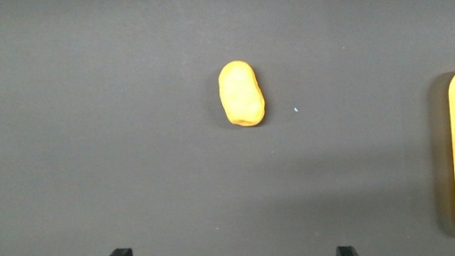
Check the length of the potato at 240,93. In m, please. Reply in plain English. The actual length of the potato at 240,93 is close to 0.093 m.
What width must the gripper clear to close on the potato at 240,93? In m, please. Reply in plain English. The real width of the potato at 240,93 is roughly 0.055 m.
